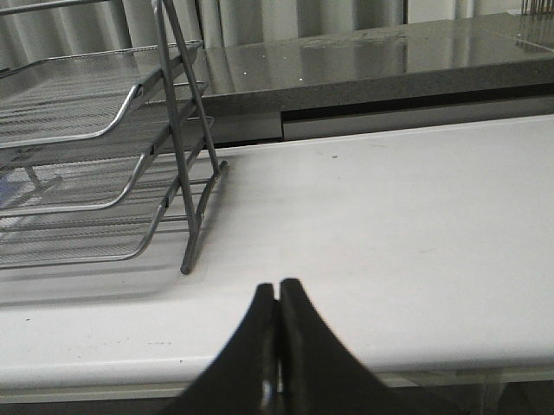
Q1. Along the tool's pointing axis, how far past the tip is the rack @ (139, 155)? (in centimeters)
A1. Roughly 29.7 cm.

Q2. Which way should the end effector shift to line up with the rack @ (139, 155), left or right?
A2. I'd say left.

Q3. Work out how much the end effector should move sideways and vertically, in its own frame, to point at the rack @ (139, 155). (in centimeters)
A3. Shift 13.3 cm left and 3.4 cm down.

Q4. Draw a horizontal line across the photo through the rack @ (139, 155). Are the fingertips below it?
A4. Yes.

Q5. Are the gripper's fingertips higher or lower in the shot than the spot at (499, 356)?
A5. The gripper's fingertips are higher in the shot.

